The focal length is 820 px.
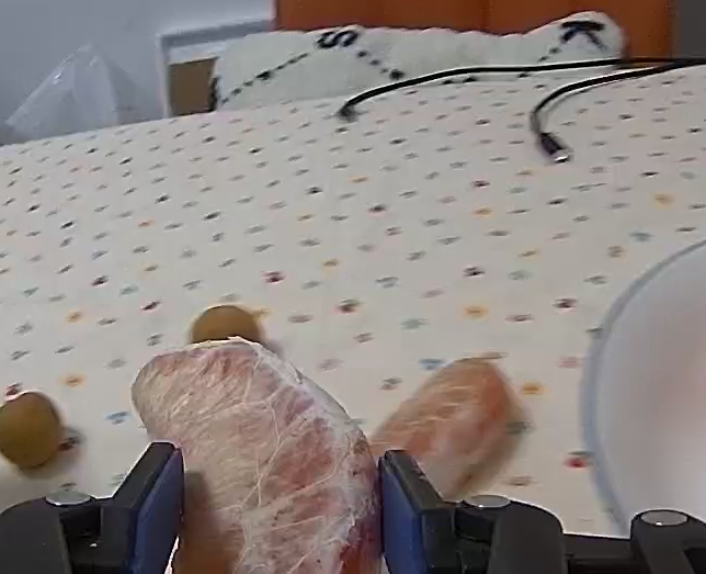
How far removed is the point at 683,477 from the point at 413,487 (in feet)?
0.45

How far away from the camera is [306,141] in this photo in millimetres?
500

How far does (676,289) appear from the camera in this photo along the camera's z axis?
0.26 metres

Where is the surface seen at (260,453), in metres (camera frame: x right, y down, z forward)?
(-0.015, 0.028, 0.133)

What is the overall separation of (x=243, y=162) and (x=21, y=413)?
25.3cm

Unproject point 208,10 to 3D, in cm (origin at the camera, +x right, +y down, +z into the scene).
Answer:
(-31.1, -60.7, 171.1)

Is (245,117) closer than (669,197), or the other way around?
(669,197)

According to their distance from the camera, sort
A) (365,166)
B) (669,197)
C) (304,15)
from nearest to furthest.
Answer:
1. (669,197)
2. (365,166)
3. (304,15)

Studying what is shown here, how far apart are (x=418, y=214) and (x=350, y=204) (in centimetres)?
3.8

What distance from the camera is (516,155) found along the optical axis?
44.4 cm

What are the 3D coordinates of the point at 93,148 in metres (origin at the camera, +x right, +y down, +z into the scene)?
(-0.181, -0.097, 0.551)

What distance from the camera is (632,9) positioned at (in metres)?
0.78

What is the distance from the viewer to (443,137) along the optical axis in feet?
1.57

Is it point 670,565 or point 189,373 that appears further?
point 189,373

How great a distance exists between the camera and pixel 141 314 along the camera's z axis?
35.2 cm

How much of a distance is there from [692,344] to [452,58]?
0.66 meters

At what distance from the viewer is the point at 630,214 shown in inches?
14.42

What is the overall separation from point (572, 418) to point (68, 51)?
176.5cm

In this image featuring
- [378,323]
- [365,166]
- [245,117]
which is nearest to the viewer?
[378,323]

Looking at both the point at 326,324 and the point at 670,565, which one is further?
the point at 326,324

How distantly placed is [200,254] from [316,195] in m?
0.07

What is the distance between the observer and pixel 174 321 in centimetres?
34.7

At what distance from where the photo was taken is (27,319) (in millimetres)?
360
